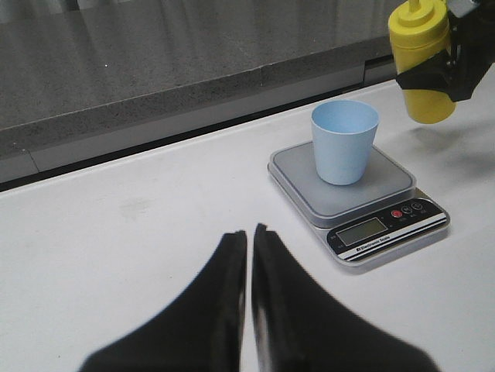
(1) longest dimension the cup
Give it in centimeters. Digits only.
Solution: 10.0
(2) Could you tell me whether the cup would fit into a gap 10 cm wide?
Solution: yes
